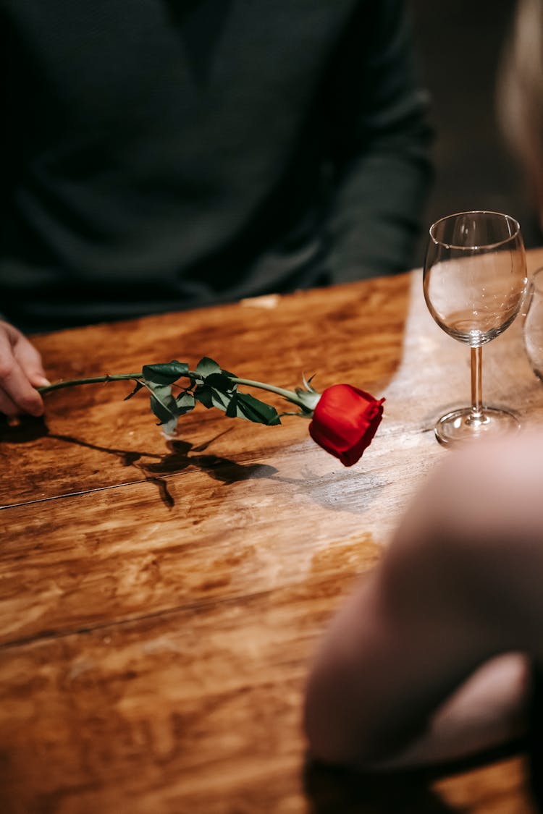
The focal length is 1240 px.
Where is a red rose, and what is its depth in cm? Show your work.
Location: (345, 422)
Endpoints: (337, 456), (354, 388)
Apparent size = √((354 − 337)² + (456 − 388)²) = 70 px
Physical size ≈ 5.4 cm
Depth = focal length × physical size / apparent size = 1240 × 5.4 / 70 = 95.7 cm
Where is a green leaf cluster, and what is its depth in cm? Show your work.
Location: (198, 391)
Endpoints: (138, 381), (279, 414)
Apparent size = √((279 − 138)² + (414 − 381)²) = 145 px
Physical size ≈ 11.7 cm
Depth = focal length × physical size / apparent size = 1240 × 11.7 / 145 = 100.1 cm
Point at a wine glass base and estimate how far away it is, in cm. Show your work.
Location: (473, 425)
Endpoints: (434, 430), (518, 419)
Apparent size = √((518 − 434)² + (430 − 419)²) = 85 px
Physical size ≈ 7.1 cm
Depth = focal length × physical size / apparent size = 1240 × 7.1 / 85 = 103.6 cm
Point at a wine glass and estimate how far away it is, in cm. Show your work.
Location: (473, 303)
Endpoints: (472, 438), (476, 212)
Apparent size = √((476 − 472)² + (438 − 212)²) = 226 px
Physical size ≈ 18.6 cm
Depth = focal length × physical size / apparent size = 1240 × 18.6 / 226 = 102.1 cm
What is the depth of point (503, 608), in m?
0.671
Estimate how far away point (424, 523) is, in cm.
67.4
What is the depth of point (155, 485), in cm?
102.0
